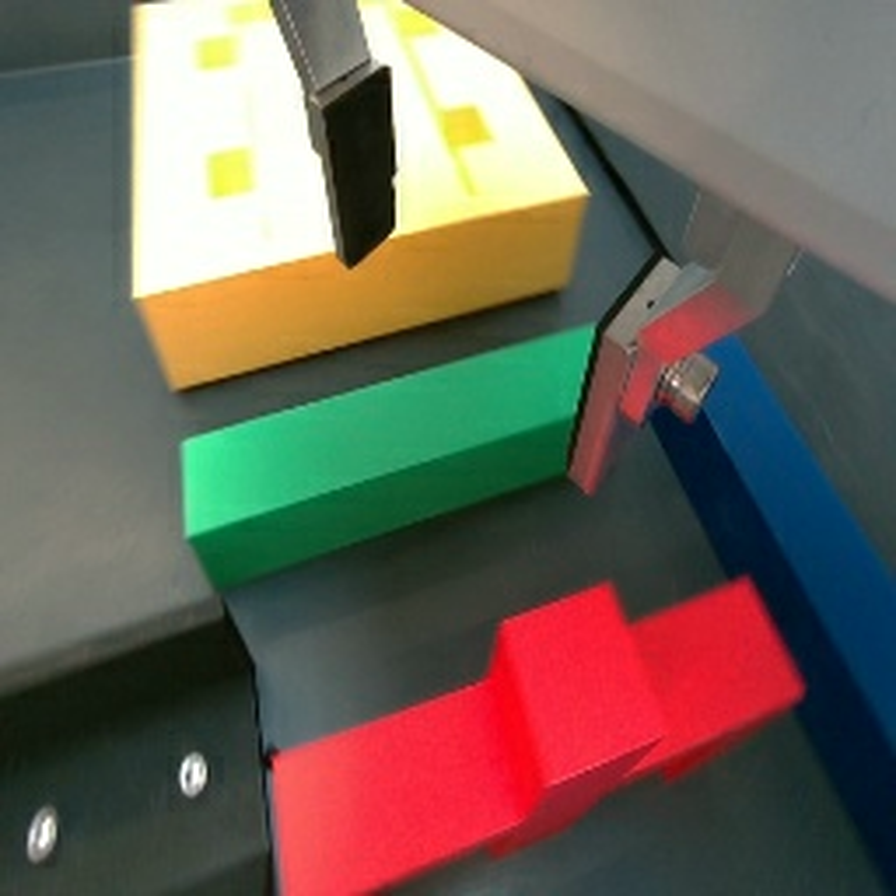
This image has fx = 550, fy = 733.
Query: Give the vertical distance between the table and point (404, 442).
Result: Around 36 millimetres
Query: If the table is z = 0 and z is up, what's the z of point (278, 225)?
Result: Around 53 millimetres
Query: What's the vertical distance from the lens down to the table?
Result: Around 227 millimetres
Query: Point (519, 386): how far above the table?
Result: Around 36 millimetres
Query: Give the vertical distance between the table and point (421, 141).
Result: Around 52 millimetres
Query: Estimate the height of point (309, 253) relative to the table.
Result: Around 53 millimetres
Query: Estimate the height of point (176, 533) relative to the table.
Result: Around 0 millimetres
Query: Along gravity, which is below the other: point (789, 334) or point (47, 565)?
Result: Point (47, 565)
